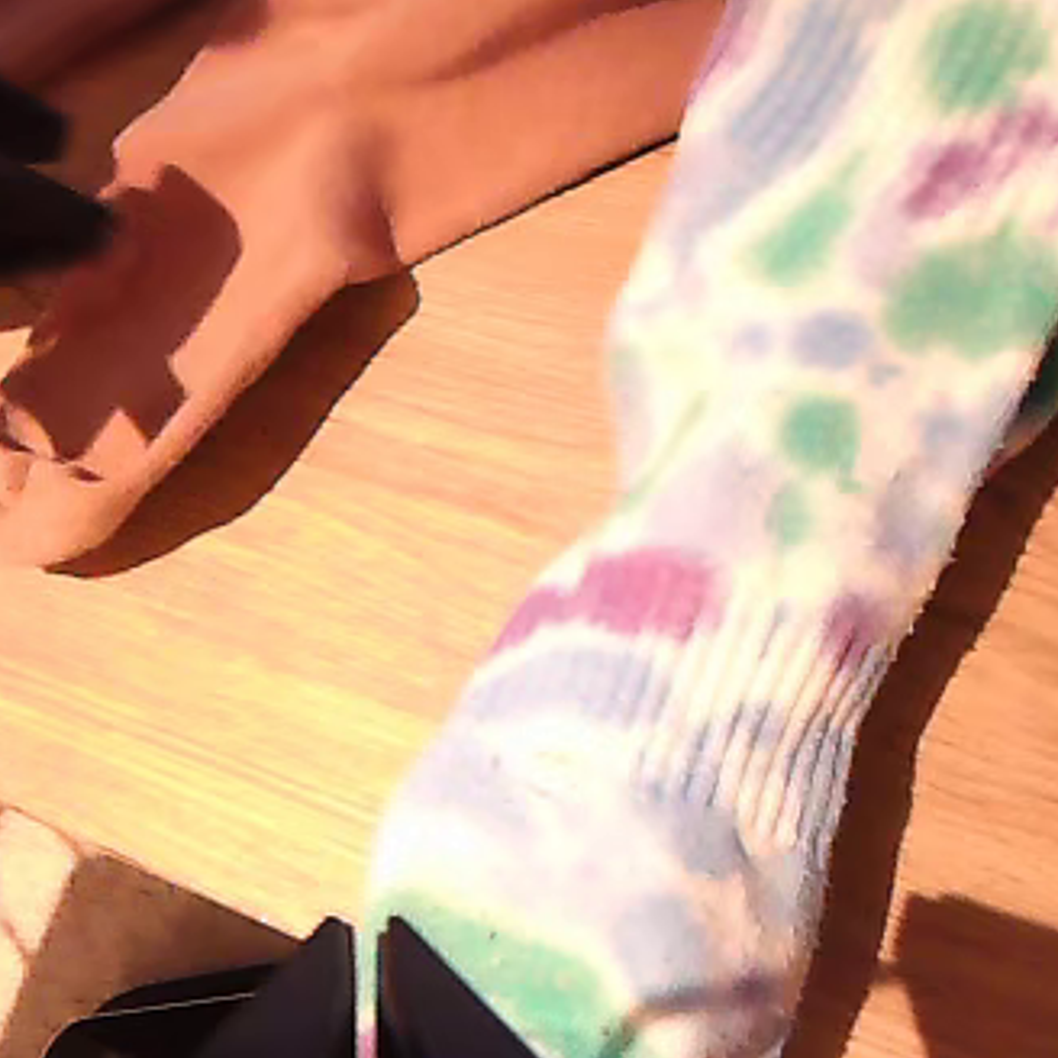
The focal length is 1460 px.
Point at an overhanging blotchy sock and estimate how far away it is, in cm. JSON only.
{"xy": [953, 49], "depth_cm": 22.8}
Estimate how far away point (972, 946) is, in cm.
25.3
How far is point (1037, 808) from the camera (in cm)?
25.4
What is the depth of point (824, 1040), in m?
0.258
